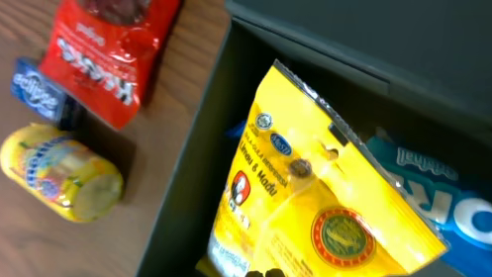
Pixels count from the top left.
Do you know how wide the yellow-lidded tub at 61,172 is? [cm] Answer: about 5.4 cm
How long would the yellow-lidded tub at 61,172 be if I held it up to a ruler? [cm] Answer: about 10.1 cm
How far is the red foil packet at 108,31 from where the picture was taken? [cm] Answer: about 23.8 cm
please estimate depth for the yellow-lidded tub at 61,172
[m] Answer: about 0.247 m
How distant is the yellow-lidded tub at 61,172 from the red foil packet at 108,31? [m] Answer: about 0.113 m
